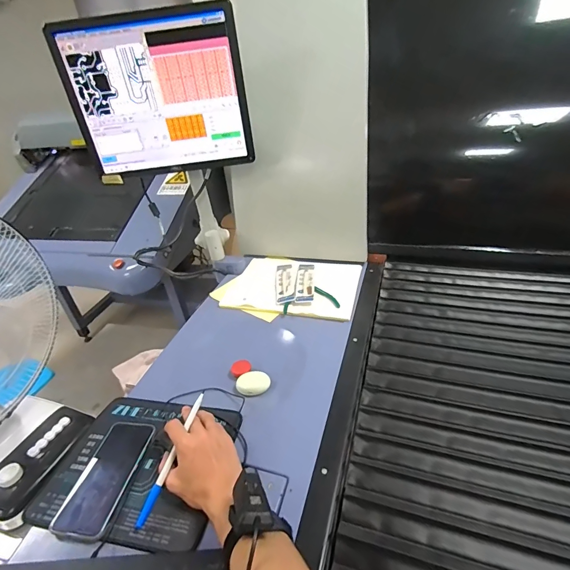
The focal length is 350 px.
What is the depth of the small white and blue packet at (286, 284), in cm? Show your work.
Edges: (285, 264), (283, 305)
Actual size across the line of sight: about 10.4 cm
Apparent size = sqrt((285 - 283)^2 + (305 - 264)^2) = 41 px
Distance = focal length * actual size / apparent size = 350 * 10.4 / 41 = 88.8 cm
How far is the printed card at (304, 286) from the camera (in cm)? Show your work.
Edges: (306, 264), (303, 303)
Actual size across the line of sight: about 9.9 cm
Apparent size = sqrt((306 - 303)^2 + (303 - 264)^2) = 39 px
Distance = focal length * actual size / apparent size = 350 * 9.9 / 39 = 88.8 cm
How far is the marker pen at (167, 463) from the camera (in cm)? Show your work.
Edges: (202, 393), (137, 529)
Actual size across the line of sight: about 20.9 cm
Apparent size = sqrt((202 - 137)^2 + (529 - 393)^2) = 151 px
Distance = focal length * actual size / apparent size = 350 * 20.9 / 151 = 48.4 cm
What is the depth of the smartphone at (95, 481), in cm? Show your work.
Edges: (139, 425), (71, 538)
Actual size across the line of sight: about 19.0 cm
Apparent size = sqrt((139 - 71)^2 + (538 - 425)^2) = 132 px
Distance = focal length * actual size / apparent size = 350 * 19.0 / 132 = 50.4 cm
